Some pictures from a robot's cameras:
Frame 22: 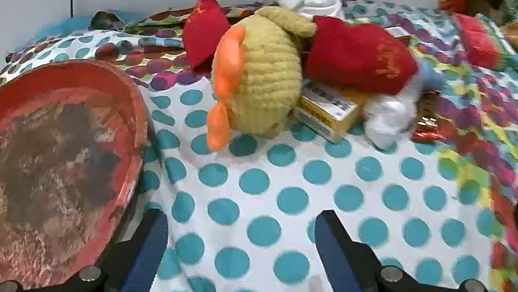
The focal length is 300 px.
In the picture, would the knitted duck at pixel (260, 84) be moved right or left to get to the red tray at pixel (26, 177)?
Left.
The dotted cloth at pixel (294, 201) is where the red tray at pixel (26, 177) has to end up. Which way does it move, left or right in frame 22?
Right.
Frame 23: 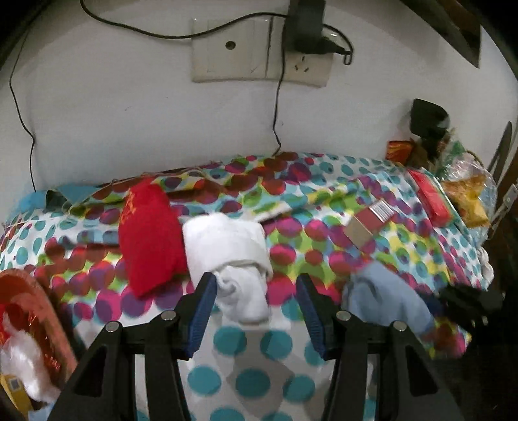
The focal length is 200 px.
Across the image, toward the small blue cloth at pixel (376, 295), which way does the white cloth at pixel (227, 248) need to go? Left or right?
Right.
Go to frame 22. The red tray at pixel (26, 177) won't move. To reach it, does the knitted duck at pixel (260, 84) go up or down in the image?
Down.
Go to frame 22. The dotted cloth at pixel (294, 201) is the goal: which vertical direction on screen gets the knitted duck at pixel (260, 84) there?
Down.
